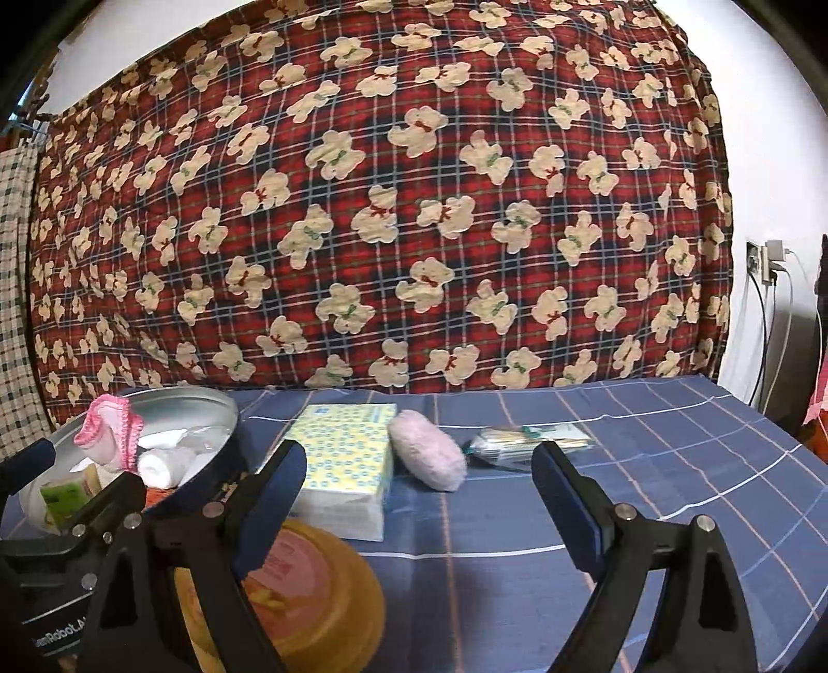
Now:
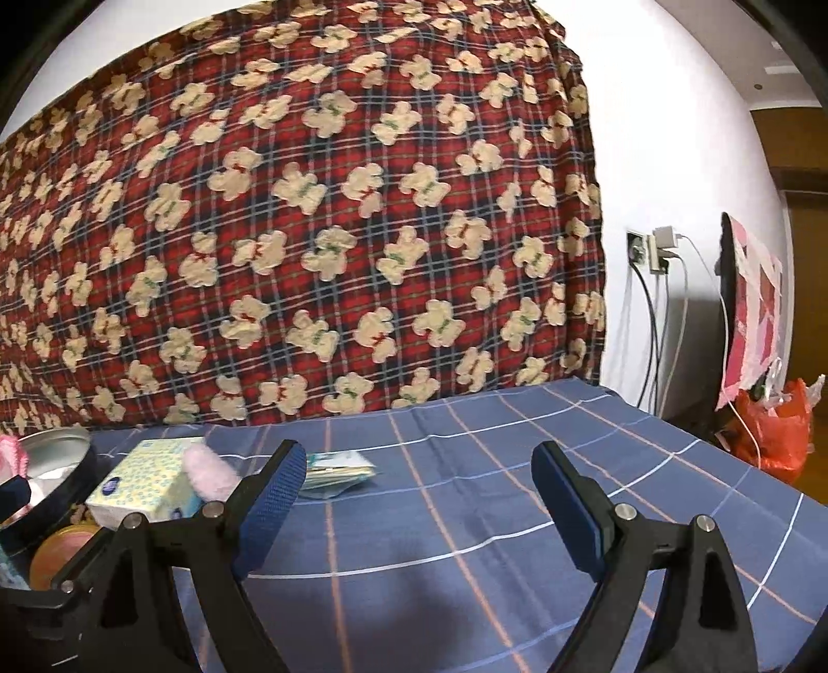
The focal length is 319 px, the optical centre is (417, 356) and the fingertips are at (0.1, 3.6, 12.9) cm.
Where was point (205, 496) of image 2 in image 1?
[434, 471]
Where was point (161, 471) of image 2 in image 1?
[366, 443]
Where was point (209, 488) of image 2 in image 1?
[442, 463]
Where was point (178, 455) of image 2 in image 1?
[379, 424]
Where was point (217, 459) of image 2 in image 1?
[438, 430]
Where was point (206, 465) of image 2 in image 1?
[435, 437]
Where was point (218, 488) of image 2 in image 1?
[451, 462]
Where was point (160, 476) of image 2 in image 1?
[367, 449]
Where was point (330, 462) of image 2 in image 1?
[553, 433]
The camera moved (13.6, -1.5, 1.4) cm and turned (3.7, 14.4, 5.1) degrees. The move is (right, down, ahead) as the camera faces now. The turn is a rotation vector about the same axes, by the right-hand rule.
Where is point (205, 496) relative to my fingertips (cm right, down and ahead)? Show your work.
Match in image 1: (434, 471)
Lens distortion: too large to triangulate
Depth by eye ~ 19.0 cm
Right of the camera ~ -16.6 cm
Down from the camera ~ 10.9 cm
From the fingertips = (right, down, depth) - fingertips = (-16.6, 10.9, 19.0) - (0.1, 3.6, 12.9) = (-16.7, 7.3, 6.1) cm
Between the fingers? no
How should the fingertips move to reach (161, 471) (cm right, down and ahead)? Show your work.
Match in image 1: (366, 443)
Lens distortion: too large to triangulate
Depth by eye ~ 19.7 cm
Right of the camera ~ -22.4 cm
Down from the camera ~ 10.0 cm
From the fingertips = (right, down, depth) - fingertips = (-22.4, 10.0, 19.7) - (0.1, 3.6, 12.9) = (-22.5, 6.4, 6.8) cm
Between the fingers? no
